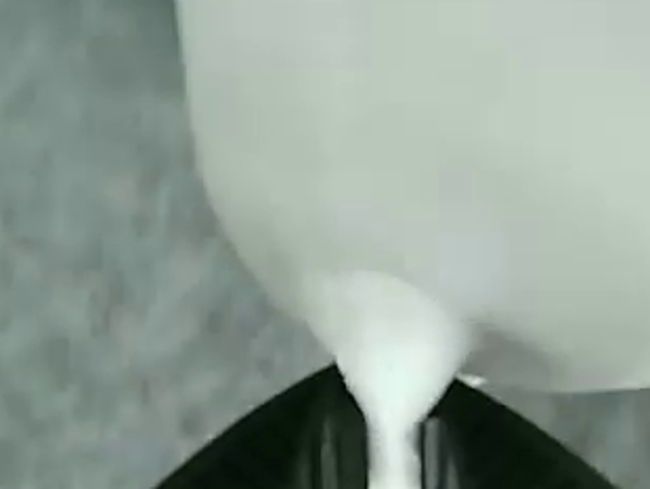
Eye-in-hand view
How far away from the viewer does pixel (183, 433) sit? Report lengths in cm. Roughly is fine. Looks like 17 cm.
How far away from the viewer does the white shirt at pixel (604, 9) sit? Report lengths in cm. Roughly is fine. Looks like 12 cm.
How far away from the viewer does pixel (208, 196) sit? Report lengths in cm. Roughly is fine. Looks like 14 cm.
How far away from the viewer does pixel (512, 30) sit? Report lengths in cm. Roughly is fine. Looks like 12 cm.
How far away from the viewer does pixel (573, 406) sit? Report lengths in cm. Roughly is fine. Looks like 17 cm.
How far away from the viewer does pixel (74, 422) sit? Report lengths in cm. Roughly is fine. Looks like 17 cm.
